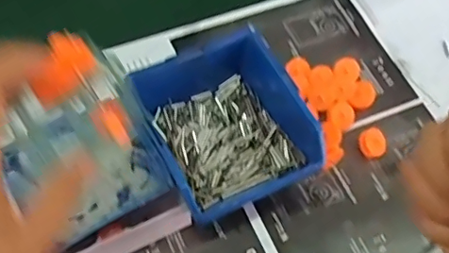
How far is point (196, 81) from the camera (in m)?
0.372
